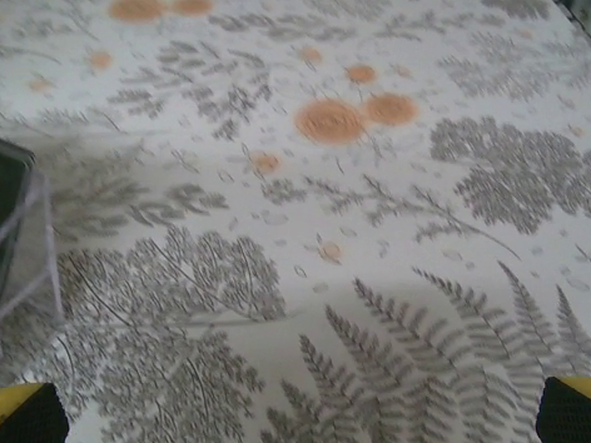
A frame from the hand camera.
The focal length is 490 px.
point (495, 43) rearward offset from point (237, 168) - 9.7 cm.
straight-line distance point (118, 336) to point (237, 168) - 10.7 cm.
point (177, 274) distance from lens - 22.0 cm.
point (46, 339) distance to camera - 19.8 cm.
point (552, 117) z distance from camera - 31.0 cm.
